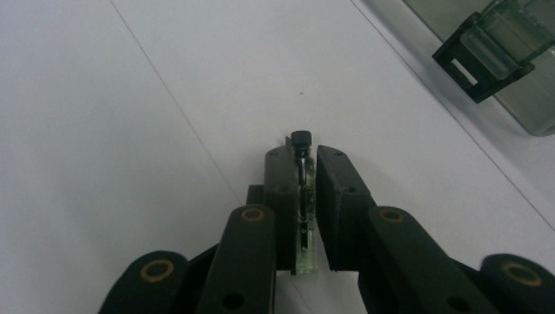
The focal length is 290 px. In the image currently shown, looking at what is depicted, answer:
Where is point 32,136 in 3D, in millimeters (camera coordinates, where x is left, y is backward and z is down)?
(105, -120, -8)

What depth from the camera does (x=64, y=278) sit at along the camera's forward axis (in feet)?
0.354

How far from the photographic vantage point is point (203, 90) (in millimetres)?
124

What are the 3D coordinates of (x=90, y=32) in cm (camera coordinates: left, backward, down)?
(8.6, -13.1, -5.8)

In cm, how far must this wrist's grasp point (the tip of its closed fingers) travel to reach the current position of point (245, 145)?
2.5

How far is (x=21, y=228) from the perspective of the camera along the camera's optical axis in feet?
0.369

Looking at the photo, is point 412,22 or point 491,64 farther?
point 412,22

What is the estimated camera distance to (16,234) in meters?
0.112

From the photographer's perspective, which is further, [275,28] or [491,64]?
[275,28]

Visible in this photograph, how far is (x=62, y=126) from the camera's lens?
0.121 m

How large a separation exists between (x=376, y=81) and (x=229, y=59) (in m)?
0.065

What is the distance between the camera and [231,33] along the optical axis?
0.129 meters

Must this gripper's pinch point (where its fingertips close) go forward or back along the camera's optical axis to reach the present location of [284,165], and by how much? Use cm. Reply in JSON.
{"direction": "back", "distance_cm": 2.5}

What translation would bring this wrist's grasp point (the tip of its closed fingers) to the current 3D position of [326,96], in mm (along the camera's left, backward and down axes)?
(-12, -9, -32)

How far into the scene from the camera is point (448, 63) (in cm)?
11.3

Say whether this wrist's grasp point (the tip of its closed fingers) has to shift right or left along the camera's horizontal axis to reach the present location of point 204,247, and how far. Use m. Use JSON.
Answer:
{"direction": "left", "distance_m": 0.037}

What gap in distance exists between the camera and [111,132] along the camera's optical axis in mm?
120

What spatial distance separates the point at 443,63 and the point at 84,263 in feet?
0.535

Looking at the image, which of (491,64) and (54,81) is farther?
(54,81)

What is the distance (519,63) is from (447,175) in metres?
0.045

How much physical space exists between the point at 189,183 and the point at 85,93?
63mm

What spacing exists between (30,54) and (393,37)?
0.164m

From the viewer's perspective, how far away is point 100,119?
122 mm

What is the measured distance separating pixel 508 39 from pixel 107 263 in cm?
16.1

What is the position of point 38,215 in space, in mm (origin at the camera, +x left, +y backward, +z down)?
(96, -113, 24)
